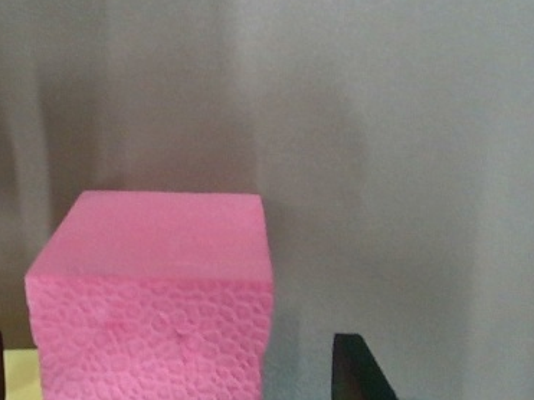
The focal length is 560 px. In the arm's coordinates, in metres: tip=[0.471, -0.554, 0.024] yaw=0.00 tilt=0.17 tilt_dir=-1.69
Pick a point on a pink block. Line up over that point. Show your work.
Pink block: at (147, 335)
Spot straight below the gripper: (168, 365)
Gap right in the picture: about -0.002 m
Gap up in the picture: about 0.027 m
Picture right, in the arm's axes = (cos(yaw), sin(yaw)) = (cos(0.00), sin(0.00)) = (1.000, 0.000)
Picture up, in the arm's axes = (-sin(yaw), cos(yaw)) = (0.000, 1.000)
Move = gap right * picture right + gap up * picture up = -0.002 * (1.000, 0.000) + 0.027 * (0.000, 1.000) = (-0.002, 0.027) m
New position = tip + move = (0.471, -0.554) + (-0.002, 0.027) = (0.469, -0.527) m
Length of the move = sqrt((-0.002)^2 + 0.027^2) = 0.027 m
Lined up before moving (within 0.02 m)? 0.027 >= 0.02, so no
